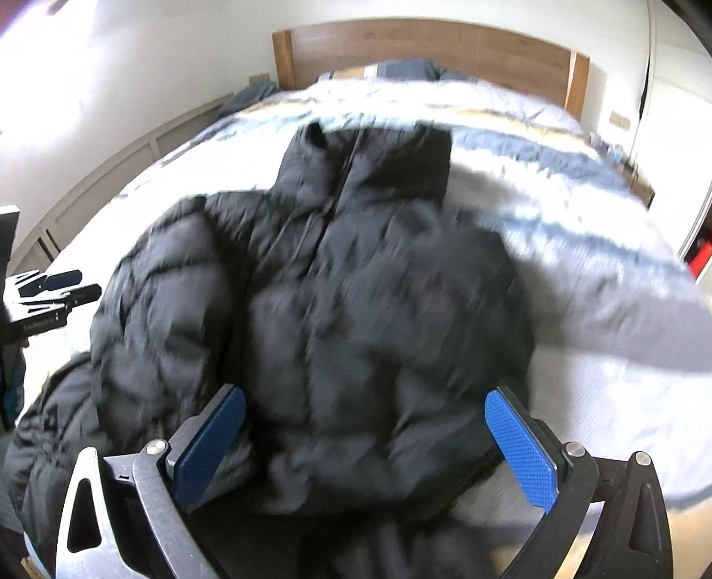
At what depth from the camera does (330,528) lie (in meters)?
0.135

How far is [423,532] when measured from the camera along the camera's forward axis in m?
0.129

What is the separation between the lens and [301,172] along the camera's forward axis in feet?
1.358

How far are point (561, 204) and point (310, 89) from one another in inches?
52.60

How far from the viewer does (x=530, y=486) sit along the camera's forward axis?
56 millimetres

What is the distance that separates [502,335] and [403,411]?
0.086 metres

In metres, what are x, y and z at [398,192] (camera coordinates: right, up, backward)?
(0.056, 0.129, -0.361)

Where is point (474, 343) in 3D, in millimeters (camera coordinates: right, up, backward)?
(78, -34, -172)

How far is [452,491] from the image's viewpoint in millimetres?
140

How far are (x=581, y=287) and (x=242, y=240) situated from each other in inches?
17.55

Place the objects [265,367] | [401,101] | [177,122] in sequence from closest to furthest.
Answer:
[265,367]
[401,101]
[177,122]

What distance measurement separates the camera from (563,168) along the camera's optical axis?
58.8 cm

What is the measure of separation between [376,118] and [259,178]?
1.705ft

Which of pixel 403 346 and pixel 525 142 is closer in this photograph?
pixel 403 346

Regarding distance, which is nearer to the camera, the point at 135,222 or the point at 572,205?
the point at 572,205

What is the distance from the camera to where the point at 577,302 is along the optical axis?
273 millimetres

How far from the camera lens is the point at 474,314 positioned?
0.593 ft
